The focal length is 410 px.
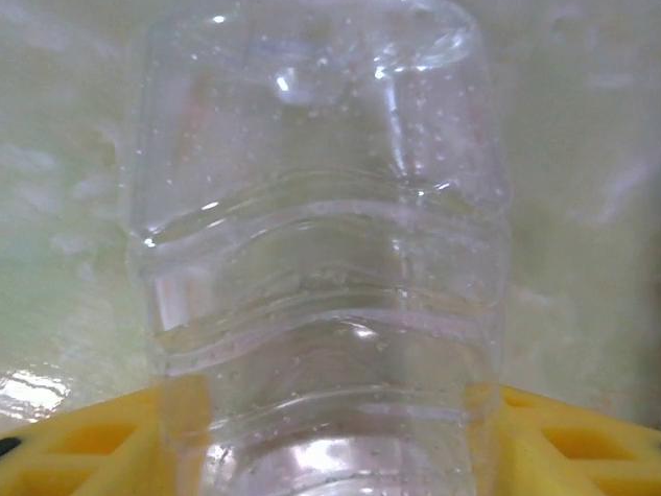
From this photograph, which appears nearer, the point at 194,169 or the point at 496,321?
the point at 194,169

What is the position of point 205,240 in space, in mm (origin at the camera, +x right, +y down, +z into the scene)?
(-36, -2, 119)

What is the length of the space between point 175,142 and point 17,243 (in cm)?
5.0

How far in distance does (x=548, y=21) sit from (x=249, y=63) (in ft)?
0.320

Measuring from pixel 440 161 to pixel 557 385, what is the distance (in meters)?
0.100

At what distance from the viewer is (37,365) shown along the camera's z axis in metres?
0.115

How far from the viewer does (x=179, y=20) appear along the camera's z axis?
109 mm

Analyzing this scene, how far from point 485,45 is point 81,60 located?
4.59 inches

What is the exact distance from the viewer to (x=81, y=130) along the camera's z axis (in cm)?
10.8

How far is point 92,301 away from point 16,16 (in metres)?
0.075

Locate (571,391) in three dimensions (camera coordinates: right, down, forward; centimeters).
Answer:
(9.4, 5.6, 15.9)

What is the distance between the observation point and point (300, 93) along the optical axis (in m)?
0.120

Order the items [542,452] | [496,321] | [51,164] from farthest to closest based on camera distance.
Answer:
[496,321] > [51,164] > [542,452]

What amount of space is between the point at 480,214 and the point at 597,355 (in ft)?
0.260

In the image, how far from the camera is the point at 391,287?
0.131 metres

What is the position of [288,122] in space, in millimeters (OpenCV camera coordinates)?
(-12, -37, 120)

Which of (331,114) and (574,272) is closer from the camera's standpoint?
(331,114)

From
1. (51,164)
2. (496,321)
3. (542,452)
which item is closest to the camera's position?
(542,452)

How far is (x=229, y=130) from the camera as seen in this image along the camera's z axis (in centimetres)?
11.7

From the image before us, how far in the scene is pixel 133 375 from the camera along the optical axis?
12.1 cm

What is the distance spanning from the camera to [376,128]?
0.411ft

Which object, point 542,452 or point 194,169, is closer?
point 542,452

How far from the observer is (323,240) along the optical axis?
4.93 inches
